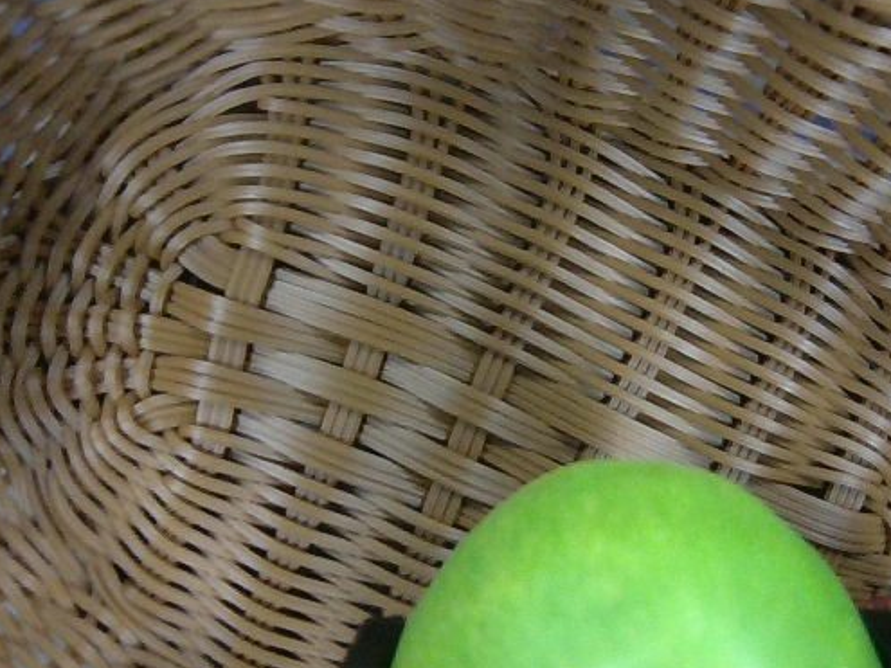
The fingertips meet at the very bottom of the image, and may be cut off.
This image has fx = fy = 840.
Based on the wrist camera, what up or down move of the end effector aligns it with the apple at (634, 620)?
A: up: 23 millimetres
B: down: 23 millimetres
A
